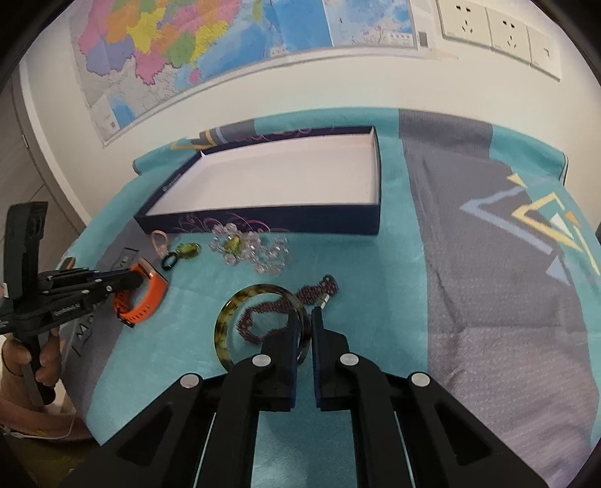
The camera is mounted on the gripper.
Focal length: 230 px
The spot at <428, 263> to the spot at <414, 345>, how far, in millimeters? Approximately 64 mm.
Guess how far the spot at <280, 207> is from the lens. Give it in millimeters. Approximately 177 mm.
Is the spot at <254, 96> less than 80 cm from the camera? Yes.
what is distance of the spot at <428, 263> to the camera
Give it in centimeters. Approximately 15.0 cm.
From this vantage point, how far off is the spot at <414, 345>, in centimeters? Approximately 11.6 cm.
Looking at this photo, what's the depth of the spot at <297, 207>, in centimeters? Approximately 17.4 cm.
